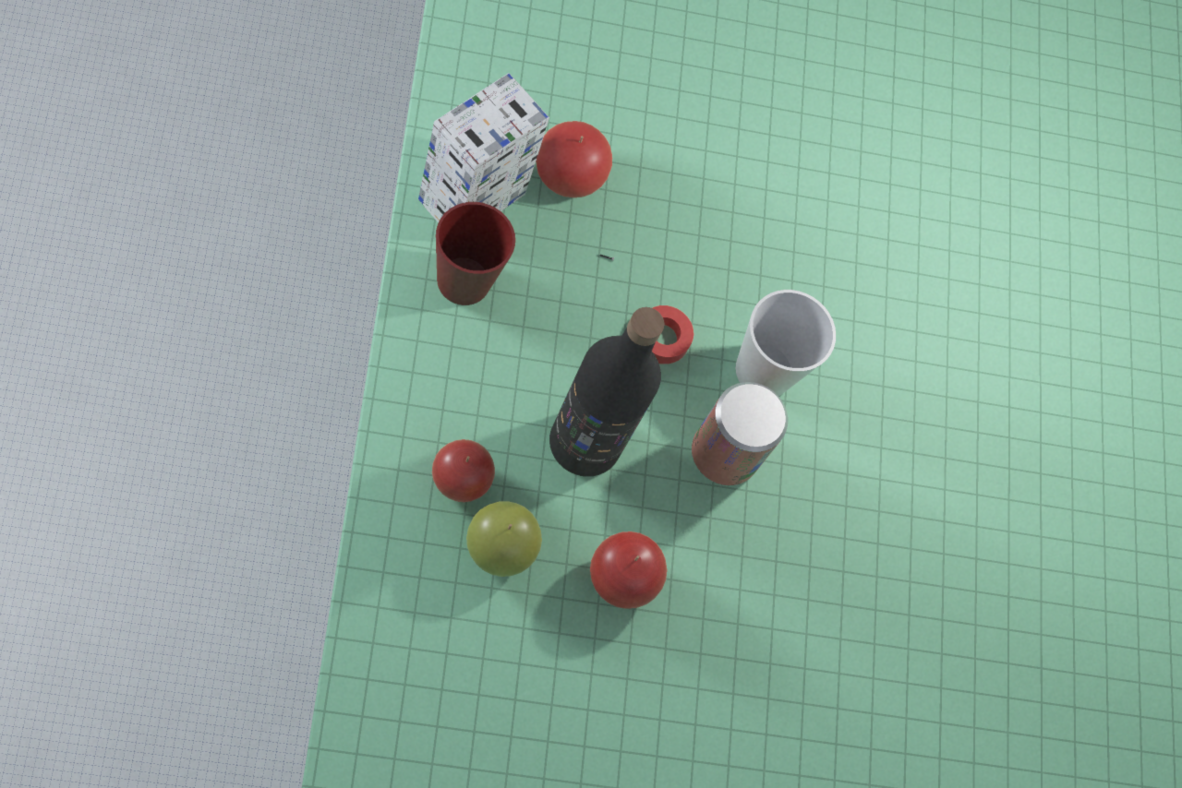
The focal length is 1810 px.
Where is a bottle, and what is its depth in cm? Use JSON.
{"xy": [609, 398], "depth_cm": 166.9}
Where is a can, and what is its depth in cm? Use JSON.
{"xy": [739, 434], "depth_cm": 177.5}
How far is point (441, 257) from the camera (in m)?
1.804
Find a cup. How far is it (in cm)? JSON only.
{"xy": [785, 340], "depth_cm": 192.0}
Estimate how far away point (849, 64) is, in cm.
209.9
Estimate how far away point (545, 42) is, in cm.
203.4
